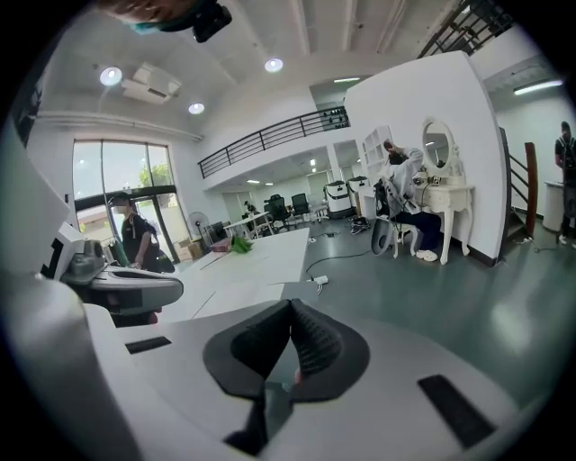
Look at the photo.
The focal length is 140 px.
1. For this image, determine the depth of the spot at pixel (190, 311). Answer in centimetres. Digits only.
28.9
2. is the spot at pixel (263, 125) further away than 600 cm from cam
No
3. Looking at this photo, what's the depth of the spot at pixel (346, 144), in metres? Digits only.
4.131
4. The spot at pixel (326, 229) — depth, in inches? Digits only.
128.2
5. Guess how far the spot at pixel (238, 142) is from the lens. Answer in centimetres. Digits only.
440.0
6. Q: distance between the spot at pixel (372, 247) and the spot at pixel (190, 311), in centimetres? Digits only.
178.8
